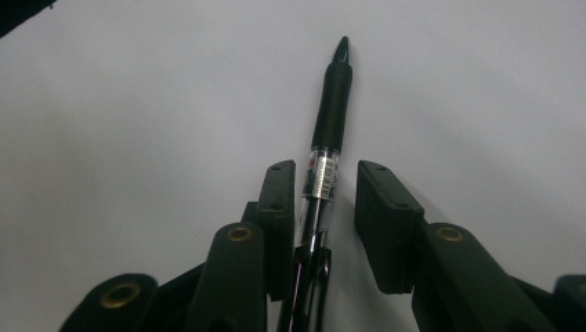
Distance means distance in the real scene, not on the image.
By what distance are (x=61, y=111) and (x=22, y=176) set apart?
3.9cm

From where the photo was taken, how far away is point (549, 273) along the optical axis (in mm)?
98

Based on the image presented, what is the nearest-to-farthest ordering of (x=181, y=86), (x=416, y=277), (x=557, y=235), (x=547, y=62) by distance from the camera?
(x=416, y=277) → (x=557, y=235) → (x=547, y=62) → (x=181, y=86)

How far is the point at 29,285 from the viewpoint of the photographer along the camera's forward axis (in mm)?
133

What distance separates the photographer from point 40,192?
14.8 cm

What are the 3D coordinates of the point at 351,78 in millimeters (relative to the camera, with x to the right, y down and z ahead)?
(25, -38, 130)

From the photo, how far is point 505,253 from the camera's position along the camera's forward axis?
0.336ft

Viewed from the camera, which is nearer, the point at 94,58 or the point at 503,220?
the point at 503,220

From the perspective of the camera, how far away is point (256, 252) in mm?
63

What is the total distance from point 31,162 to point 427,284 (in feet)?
0.627

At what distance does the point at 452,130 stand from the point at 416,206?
0.217 feet

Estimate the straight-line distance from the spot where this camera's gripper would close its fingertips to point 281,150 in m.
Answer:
0.027

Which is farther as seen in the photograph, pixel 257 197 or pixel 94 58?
pixel 94 58

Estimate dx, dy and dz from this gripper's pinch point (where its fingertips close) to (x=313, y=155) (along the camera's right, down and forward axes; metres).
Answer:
(-0.001, -0.011, 0.007)

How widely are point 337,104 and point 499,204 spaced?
0.070m

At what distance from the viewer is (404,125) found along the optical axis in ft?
0.409

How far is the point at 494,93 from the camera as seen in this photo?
4.79 inches

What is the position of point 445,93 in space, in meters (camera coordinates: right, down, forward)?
(0.064, -0.030, 0.126)

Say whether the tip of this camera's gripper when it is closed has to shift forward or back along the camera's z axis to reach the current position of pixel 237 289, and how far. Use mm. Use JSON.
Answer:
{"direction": "back", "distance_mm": 60}

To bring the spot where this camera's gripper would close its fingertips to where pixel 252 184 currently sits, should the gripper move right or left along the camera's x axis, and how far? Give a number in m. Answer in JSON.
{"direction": "left", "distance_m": 0.026}

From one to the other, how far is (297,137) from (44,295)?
12.9 cm

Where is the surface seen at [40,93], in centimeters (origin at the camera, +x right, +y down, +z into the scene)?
(-14.4, -4.1, 17.0)

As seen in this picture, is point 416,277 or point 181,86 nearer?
point 416,277

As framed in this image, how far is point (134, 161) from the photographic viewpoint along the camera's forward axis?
0.471 feet

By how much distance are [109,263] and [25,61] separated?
5.70 inches

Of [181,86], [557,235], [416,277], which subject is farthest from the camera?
[181,86]

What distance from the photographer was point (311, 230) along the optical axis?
10.5cm
